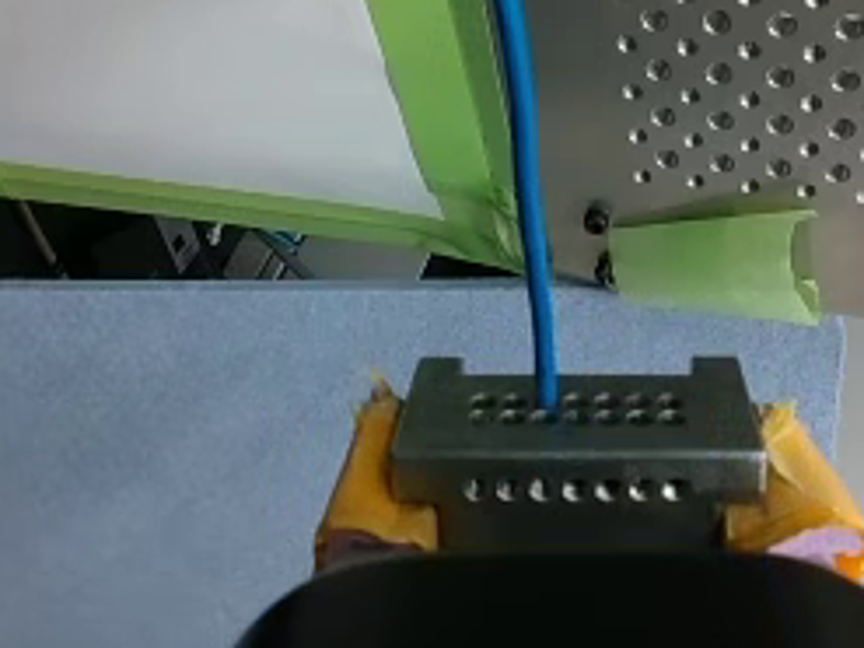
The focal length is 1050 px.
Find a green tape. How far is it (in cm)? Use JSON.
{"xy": [725, 264], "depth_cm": 40.0}
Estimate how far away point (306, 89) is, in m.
0.41
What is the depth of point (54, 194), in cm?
52.8
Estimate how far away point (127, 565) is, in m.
0.64
